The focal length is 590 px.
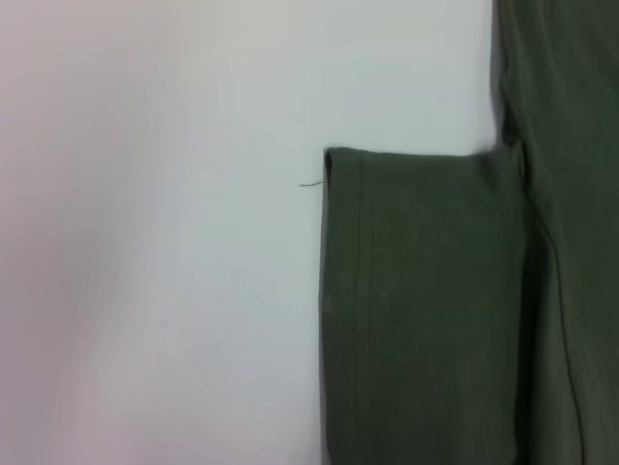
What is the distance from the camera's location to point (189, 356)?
0.639 feet

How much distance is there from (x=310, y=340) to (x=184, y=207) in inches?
2.60

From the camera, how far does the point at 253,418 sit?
0.198 m

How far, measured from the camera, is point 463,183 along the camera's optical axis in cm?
27.7

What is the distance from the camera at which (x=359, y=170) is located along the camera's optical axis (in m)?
0.252

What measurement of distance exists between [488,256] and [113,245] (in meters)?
0.166

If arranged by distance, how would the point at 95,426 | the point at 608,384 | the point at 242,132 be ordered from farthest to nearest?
1. the point at 608,384
2. the point at 242,132
3. the point at 95,426

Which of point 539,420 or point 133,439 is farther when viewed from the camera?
point 539,420

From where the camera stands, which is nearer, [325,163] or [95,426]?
[95,426]

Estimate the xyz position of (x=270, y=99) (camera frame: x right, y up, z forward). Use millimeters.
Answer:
(-13, 55, 235)

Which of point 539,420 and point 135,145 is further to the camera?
point 539,420

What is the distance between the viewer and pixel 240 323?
0.205 m

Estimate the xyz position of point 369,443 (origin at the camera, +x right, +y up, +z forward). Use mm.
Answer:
(25, -78, 222)

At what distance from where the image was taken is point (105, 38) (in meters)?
0.217

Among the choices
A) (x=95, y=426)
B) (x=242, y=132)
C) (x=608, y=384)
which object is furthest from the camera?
(x=608, y=384)

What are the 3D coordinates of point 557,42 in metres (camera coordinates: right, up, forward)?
(0.141, 0.108, 0.331)

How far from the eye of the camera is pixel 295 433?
0.203 metres

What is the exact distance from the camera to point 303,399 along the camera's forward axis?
0.681 ft

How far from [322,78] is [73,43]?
9.7 centimetres

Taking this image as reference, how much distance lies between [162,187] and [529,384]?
0.585 feet

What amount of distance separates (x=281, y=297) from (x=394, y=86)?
0.377 ft

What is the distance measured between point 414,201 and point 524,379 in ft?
0.302

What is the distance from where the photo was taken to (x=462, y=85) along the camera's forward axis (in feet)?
0.960
